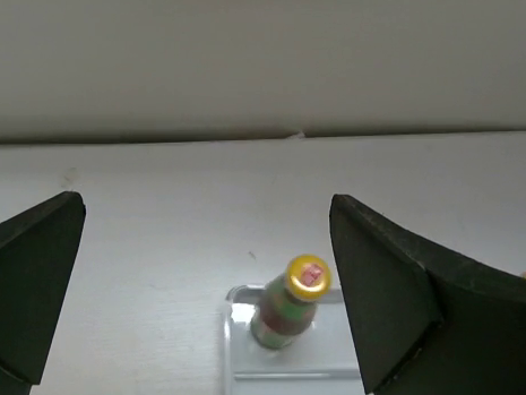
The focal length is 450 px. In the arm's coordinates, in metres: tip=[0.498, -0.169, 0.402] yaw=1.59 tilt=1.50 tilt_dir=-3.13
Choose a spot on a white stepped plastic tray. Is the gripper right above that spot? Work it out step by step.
White stepped plastic tray: at (308, 380)
Spot straight below the gripper: (200, 382)
Gap right in the picture ≈ 0.113 m
Gap up in the picture ≈ 0.002 m
Picture right, in the arm's axes = (cos(yaw), sin(yaw)) = (cos(1.59), sin(1.59)) = (-0.019, 1.000)
Picture up, in the arm's axes = (-sin(yaw), cos(yaw)) = (-1.000, -0.019)
Move = gap right × picture right + gap up × picture up = 0.113 × (-0.019, 1.000) + 0.002 × (-1.000, -0.019) = (-0.004, 0.113) m
Goal = tip + move = (0.498, -0.169) + (-0.004, 0.113) = (0.494, -0.056) m
Length of the move = √((-0.004)² + 0.113²) = 0.113 m
Lined up (within 0.02 m)? 0.113 ≥ 0.02, so no
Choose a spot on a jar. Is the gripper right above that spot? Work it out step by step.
Jar: at (285, 312)
Spot straight below the gripper: (200, 382)
Gap right in the picture ≈ 0.069 m
Gap up in the picture ≈ 0.033 m
Picture right, in the arm's axes = (cos(yaw), sin(yaw)) = (cos(1.59), sin(1.59)) = (-0.019, 1.000)
Picture up, in the arm's axes = (-sin(yaw), cos(yaw)) = (-1.000, -0.019)
Move = gap right × picture right + gap up × picture up = 0.069 × (-0.019, 1.000) + 0.033 × (-1.000, -0.019) = (-0.034, 0.068) m
Goal = tip + move = (0.498, -0.169) + (-0.034, 0.068) = (0.464, -0.101) m
Length of the move = √((-0.034)² + 0.068²) = 0.076 m
Lined up (within 0.02 m)? 0.076 ≥ 0.02, so no
